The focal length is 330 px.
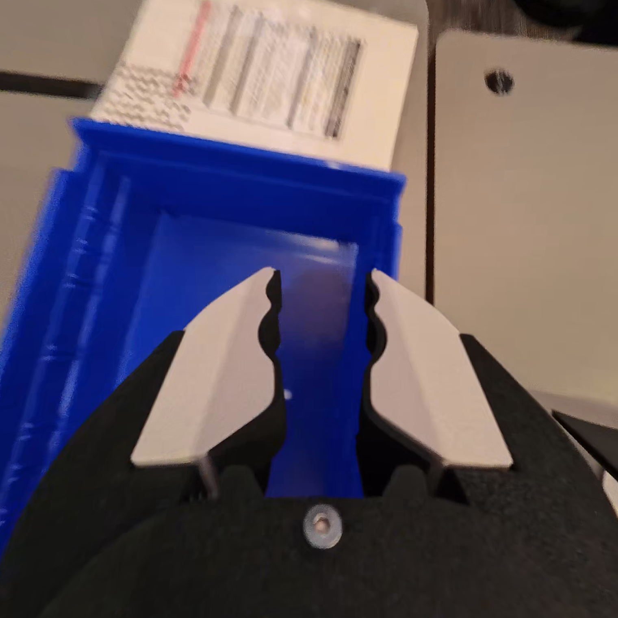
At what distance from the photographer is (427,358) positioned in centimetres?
8.3

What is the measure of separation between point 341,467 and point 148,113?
1.174ft

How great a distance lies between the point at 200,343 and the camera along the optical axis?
9.0cm

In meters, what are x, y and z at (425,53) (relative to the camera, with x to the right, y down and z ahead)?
(0.126, -0.274, 0.335)

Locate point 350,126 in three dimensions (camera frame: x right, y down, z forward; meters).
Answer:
(0.042, -0.183, 0.318)

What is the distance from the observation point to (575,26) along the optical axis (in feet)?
3.776

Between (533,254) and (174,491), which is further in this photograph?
(533,254)

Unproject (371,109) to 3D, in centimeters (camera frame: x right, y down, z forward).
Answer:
(6.5, -20.2, 32.1)

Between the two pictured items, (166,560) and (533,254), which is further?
(533,254)

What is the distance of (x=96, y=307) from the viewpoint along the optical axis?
242 millimetres

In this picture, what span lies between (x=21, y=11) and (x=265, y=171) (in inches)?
13.64

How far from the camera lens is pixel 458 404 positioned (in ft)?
0.234

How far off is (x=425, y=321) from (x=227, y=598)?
0.076 metres

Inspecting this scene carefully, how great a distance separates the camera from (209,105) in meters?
0.319

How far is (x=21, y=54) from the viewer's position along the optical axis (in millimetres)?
326

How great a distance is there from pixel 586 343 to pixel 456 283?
144 mm

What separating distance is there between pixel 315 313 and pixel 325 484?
142 mm

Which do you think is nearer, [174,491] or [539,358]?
[174,491]

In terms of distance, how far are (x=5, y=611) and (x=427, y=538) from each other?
0.189 feet

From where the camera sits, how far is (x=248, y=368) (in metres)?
0.082

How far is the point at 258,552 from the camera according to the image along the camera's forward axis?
47 millimetres
